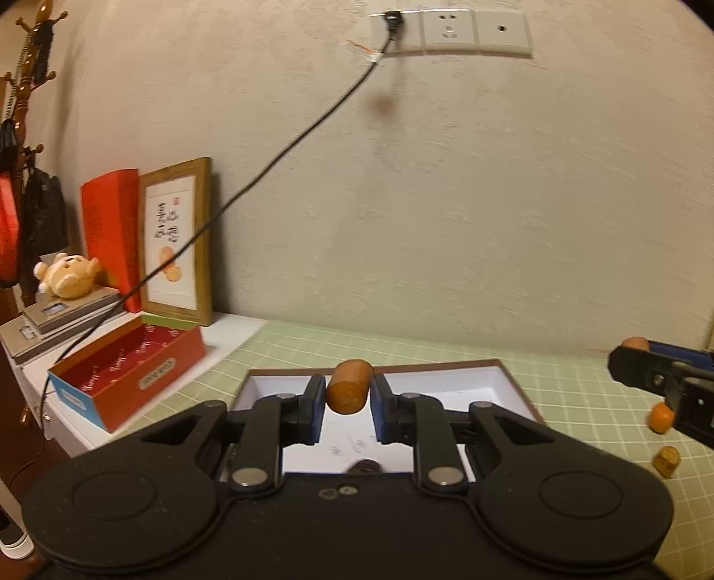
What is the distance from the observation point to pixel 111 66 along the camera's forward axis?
0.633 metres

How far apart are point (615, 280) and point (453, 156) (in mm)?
341

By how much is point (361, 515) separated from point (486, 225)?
50.5 centimetres

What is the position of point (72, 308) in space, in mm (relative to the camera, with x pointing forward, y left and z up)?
(584, 660, -15)

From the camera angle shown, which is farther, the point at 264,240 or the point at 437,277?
the point at 264,240

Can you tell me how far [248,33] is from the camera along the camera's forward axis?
1.591ft

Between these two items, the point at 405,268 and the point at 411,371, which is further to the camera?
the point at 405,268

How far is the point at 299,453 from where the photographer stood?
12.96 inches

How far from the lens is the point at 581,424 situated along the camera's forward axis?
325mm

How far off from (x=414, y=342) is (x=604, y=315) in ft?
1.130

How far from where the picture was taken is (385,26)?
1.335ft

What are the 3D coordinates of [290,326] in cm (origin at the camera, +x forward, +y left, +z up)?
(61.6, 11.3, -4.5)

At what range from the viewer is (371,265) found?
57.2cm

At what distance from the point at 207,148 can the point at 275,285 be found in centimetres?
33.6

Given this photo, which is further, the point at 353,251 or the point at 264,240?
the point at 264,240

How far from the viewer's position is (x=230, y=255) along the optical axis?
0.672m

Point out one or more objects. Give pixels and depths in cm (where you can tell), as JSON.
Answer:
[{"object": "orange carrot-like chunk", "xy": [349, 391], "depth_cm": 13.5}, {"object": "red open box", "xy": [130, 370]}, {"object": "plush toy", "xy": [69, 277], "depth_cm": 60.9}, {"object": "black cable", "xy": [268, 170]}, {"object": "small orange fruit", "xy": [662, 417]}, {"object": "white-lined brown box", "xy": [446, 384], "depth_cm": 41.4}]

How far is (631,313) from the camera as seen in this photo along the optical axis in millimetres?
424
